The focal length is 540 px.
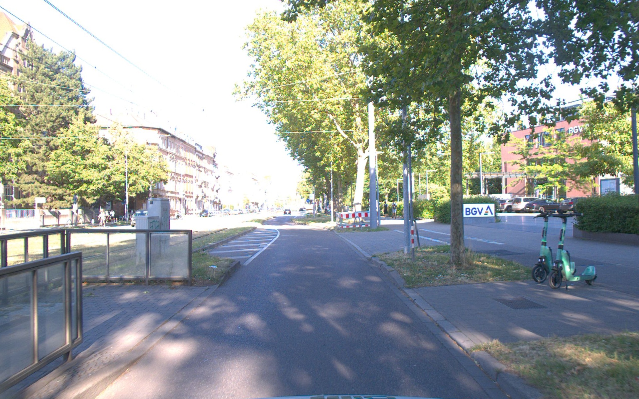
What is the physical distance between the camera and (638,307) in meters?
6.94

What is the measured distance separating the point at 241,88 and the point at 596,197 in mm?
26256

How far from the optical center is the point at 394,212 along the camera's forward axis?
182 ft

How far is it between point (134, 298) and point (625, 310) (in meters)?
6.87

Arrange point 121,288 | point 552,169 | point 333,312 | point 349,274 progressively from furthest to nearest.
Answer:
point 552,169, point 349,274, point 121,288, point 333,312

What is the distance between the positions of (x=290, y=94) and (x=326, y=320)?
30.9 m

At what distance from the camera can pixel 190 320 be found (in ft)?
22.3

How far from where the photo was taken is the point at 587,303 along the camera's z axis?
7318mm

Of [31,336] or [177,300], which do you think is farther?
[177,300]

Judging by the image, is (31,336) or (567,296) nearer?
(31,336)

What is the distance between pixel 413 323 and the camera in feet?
22.4

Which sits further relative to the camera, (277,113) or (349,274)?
(277,113)

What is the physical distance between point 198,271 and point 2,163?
36.5 meters

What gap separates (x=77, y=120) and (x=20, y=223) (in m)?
11.6

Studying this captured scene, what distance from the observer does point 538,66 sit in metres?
12.4

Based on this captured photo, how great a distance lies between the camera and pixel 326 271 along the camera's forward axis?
37.5 feet

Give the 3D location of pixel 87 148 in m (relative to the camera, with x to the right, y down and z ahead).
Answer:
(-23.54, -4.56, 53.28)

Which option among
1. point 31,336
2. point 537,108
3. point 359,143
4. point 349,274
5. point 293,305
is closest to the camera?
point 31,336

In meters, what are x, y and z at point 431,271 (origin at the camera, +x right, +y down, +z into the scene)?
(2.08, 1.41, 10.51)

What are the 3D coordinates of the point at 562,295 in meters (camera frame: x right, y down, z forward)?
(3.54, 1.42, 8.02)

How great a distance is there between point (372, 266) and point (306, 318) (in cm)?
571

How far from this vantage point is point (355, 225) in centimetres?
3428

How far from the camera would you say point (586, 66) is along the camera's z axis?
11352 mm
